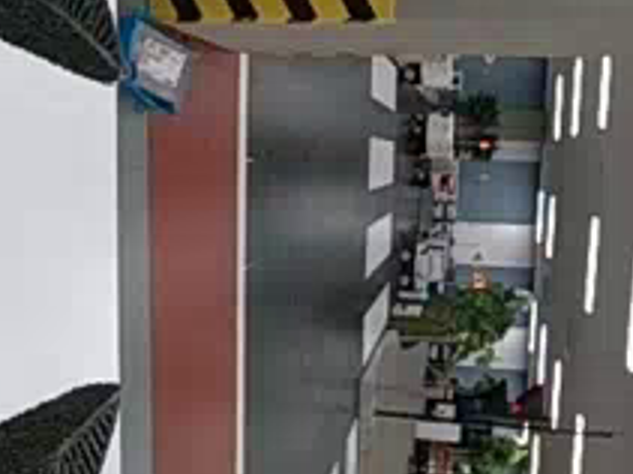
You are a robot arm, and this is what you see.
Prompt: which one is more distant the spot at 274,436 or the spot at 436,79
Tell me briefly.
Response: I'd go with the spot at 436,79.

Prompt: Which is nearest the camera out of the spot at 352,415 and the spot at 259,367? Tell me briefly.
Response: The spot at 259,367 is in front.

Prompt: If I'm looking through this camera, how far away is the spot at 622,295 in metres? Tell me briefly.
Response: It's roughly 6.69 m from the lens.

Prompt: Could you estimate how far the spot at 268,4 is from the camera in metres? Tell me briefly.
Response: Its depth is about 2.06 m.

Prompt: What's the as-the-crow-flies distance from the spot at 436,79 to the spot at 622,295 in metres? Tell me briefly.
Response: 4.10 m or so.

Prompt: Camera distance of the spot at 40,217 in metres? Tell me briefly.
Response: Roughly 0.41 m.

